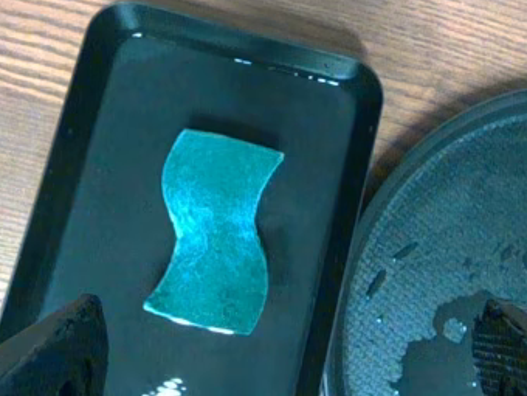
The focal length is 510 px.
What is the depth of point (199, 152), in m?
0.31
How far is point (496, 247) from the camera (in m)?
0.35
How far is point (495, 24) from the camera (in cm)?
37.6
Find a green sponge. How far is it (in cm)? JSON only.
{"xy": [211, 292], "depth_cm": 30.1}
